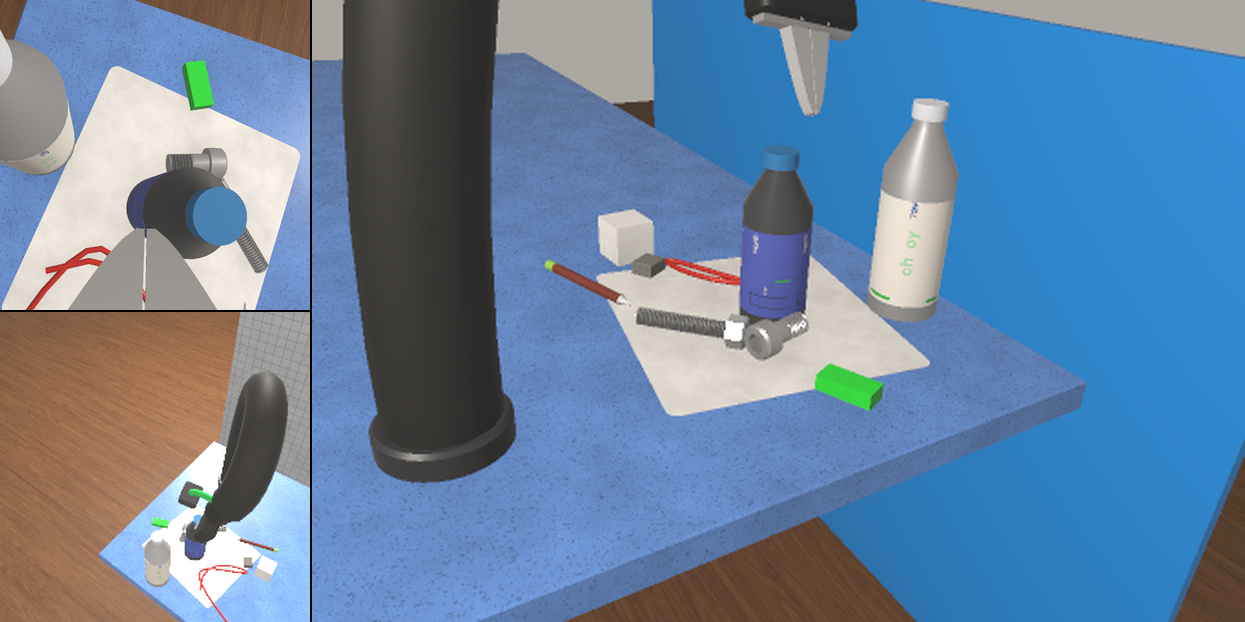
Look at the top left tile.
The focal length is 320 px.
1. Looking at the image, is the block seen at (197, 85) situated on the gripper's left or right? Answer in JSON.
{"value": "right"}
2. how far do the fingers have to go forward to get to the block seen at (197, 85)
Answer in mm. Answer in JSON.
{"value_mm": 215}
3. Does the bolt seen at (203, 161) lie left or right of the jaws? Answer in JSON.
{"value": "right"}
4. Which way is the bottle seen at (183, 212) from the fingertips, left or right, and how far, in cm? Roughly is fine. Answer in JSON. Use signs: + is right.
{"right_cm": 2}
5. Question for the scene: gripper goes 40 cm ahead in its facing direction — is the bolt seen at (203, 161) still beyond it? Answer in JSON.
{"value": false}
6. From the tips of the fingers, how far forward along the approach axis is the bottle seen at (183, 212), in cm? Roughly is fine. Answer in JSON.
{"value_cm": 5}
